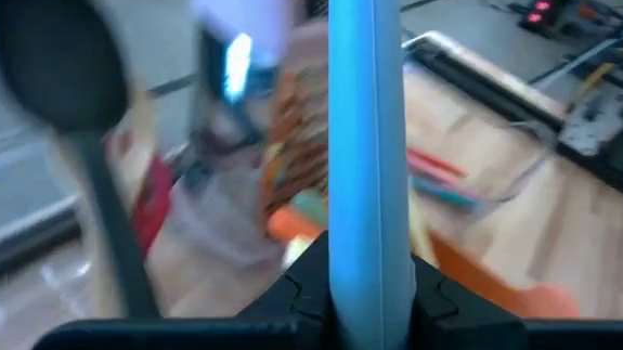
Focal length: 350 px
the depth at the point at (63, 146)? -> Around 21.4 centimeters.
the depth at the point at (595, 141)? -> Around 53.8 centimeters.
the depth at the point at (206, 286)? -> Around 28.6 centimeters.
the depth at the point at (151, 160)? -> Around 23.7 centimeters.
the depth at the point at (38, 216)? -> Around 29.1 centimeters.
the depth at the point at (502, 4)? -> Around 357.2 centimeters.
